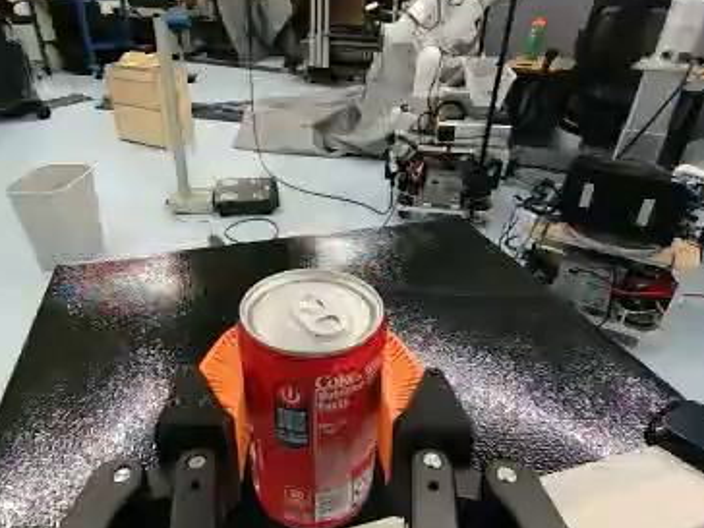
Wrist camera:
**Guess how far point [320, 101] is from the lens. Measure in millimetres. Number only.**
4198

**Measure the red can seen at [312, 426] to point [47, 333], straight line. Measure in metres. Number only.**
0.310

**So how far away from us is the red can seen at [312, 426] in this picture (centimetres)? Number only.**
17.4

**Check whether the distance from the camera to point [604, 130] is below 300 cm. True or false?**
True.

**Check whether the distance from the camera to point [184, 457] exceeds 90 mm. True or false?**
True.

